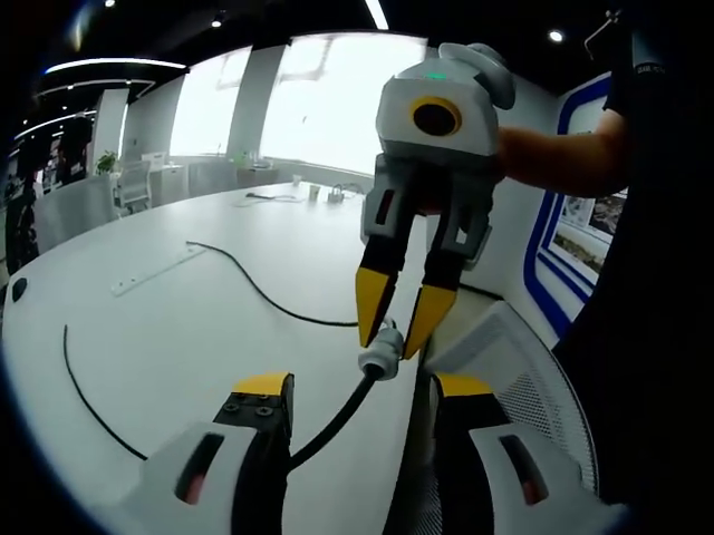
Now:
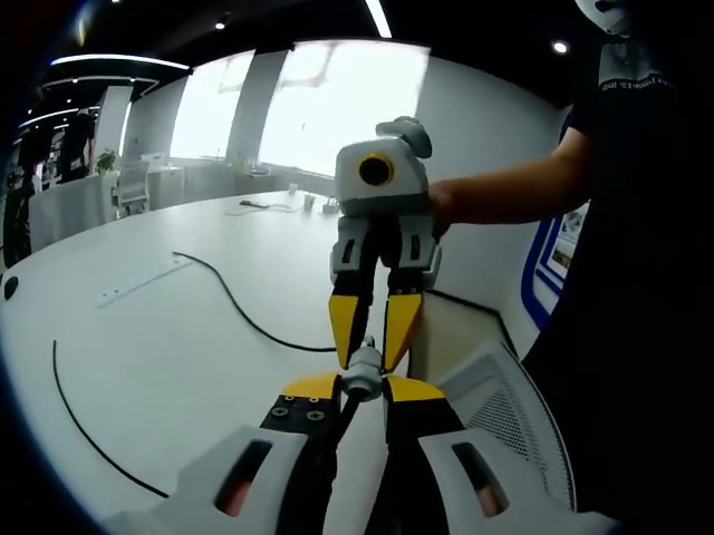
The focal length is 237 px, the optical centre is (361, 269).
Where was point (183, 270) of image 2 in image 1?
[198, 257]
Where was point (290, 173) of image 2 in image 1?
[293, 166]
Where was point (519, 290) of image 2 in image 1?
[521, 273]
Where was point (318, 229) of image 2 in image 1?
[325, 216]
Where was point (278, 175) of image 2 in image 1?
[280, 168]
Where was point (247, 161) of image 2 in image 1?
[248, 155]
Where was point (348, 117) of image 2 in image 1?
[348, 109]
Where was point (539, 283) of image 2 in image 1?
[541, 266]
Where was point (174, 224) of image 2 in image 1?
[184, 216]
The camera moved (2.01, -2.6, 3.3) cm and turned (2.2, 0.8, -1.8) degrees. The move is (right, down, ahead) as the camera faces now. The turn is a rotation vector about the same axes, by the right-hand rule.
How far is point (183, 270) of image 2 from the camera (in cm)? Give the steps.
In image 1: (198, 257)
Lens distortion: too large to triangulate
Depth ≈ 46.8 cm
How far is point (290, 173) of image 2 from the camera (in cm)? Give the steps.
In image 1: (293, 166)
Lens distortion: too large to triangulate
Depth ≈ 259.3 cm
